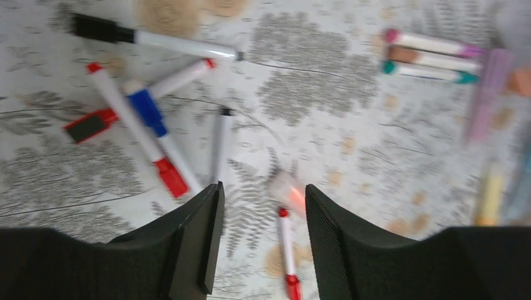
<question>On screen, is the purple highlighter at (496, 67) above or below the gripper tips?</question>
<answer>above</answer>
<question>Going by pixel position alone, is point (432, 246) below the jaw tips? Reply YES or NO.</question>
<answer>YES</answer>
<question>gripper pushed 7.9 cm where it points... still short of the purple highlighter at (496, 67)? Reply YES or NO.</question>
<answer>YES</answer>
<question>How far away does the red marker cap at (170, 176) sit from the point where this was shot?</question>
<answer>19.4 cm</answer>
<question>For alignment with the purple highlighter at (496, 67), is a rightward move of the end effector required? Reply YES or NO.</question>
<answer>YES</answer>
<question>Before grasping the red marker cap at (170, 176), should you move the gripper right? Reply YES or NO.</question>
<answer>NO</answer>
